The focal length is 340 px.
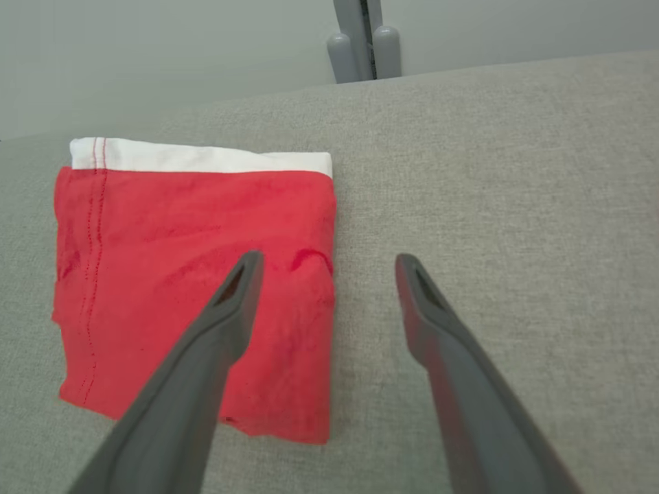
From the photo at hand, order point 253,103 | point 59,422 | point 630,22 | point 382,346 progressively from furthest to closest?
point 630,22, point 253,103, point 59,422, point 382,346

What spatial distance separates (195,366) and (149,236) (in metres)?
0.13

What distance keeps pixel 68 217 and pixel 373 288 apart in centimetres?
17.2

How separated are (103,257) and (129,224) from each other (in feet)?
0.07

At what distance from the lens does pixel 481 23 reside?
0.46 metres

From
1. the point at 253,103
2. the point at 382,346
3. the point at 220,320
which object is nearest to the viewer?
the point at 220,320

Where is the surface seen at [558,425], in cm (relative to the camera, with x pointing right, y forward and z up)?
(9.7, 13.9, -7.6)

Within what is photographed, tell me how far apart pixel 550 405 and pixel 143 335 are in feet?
0.62

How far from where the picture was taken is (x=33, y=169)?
1.130 ft

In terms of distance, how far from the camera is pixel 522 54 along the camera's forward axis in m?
0.48

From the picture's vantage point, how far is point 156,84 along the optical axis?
2.033 feet

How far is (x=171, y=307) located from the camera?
16.3 cm

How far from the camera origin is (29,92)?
0.68 metres

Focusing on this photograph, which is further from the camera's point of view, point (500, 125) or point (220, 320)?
point (500, 125)

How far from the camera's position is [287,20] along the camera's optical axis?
0.48 metres

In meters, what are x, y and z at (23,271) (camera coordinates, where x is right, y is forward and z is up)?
(-0.244, 0.264, -0.020)

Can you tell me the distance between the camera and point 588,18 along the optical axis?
42.2cm

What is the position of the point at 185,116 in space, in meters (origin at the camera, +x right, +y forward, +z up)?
(-0.139, 0.323, 0.127)

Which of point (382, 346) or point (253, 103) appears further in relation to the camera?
point (253, 103)

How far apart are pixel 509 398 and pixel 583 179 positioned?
0.592 ft

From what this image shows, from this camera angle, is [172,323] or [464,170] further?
[464,170]

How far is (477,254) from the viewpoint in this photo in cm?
18.0

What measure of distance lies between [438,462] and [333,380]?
58 millimetres
